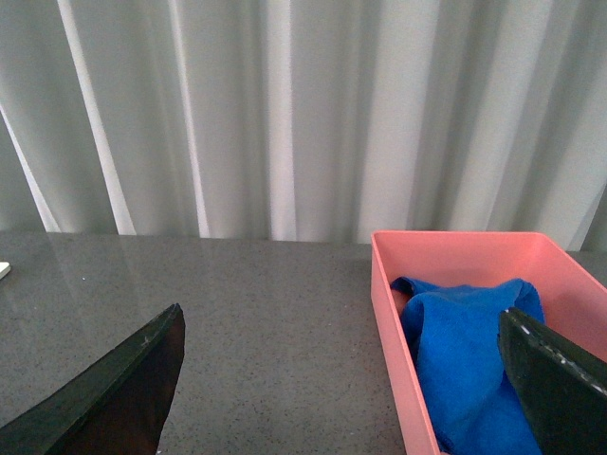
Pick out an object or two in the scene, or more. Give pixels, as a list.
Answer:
- towel (469,354)
- bin (473,248)

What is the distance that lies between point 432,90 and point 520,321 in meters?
0.541

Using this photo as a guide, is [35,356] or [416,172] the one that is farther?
[416,172]

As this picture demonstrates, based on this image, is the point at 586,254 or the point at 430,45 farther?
the point at 586,254

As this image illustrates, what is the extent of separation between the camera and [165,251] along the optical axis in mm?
682

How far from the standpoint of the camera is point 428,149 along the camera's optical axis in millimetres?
617

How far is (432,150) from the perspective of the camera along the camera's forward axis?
2.041 feet

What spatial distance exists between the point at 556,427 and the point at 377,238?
45.7 cm

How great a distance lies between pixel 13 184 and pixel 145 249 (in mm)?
281

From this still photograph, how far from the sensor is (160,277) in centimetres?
61.0

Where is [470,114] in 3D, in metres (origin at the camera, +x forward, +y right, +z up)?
(0.588, 0.262, 0.185)

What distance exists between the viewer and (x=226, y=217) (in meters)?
0.709

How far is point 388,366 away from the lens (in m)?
0.427

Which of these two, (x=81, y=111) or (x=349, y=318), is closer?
(x=349, y=318)

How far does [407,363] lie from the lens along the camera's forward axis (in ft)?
1.039

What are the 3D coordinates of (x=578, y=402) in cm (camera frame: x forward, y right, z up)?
(7.3, 5.4, -3.3)

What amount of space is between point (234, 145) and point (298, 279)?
0.827 ft

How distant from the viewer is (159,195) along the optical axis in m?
0.707
